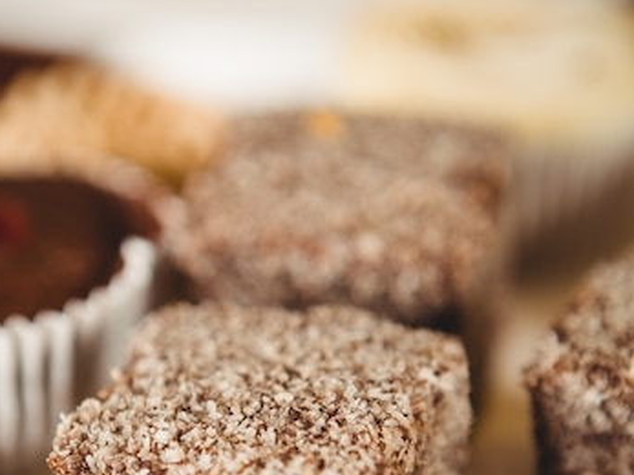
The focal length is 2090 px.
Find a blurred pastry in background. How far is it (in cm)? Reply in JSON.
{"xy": [348, 220], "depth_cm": 32.0}
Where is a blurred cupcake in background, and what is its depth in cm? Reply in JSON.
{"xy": [84, 126], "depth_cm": 38.2}
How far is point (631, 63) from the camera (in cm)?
39.3
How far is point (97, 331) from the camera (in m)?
0.321
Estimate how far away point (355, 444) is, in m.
0.265
